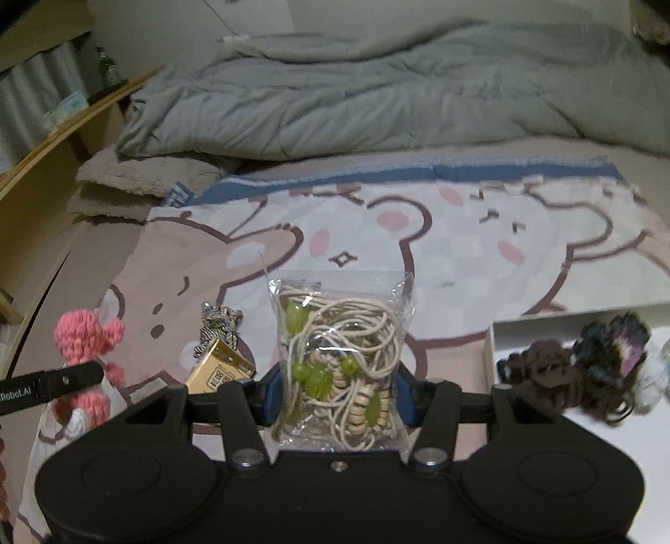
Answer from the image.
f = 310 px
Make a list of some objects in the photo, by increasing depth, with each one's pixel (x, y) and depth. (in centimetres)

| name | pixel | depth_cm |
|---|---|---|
| pink crochet doll | [80, 337] | 17.1 |
| gold box | [220, 365] | 28.9 |
| beige fluffy pillow | [155, 176] | 57.1 |
| gray blanket | [277, 98] | 59.3 |

